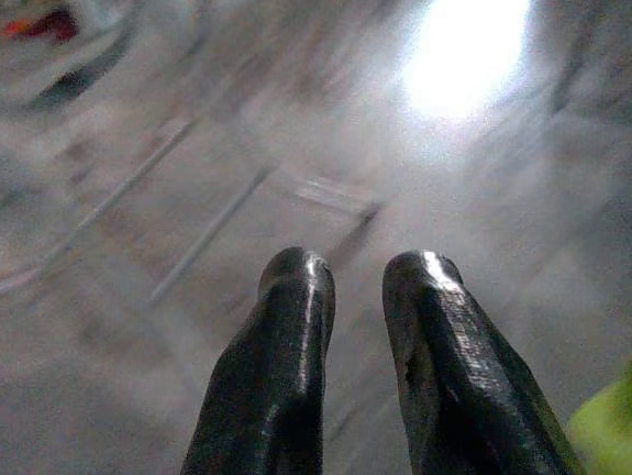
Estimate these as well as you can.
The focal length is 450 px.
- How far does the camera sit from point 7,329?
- 86.4 centimetres
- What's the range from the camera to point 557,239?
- 86.5 centimetres
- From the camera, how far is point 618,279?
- 82.4 centimetres
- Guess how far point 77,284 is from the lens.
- 89.5 centimetres
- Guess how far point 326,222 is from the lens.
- 91.6 centimetres
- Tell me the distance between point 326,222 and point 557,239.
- 45.9 centimetres
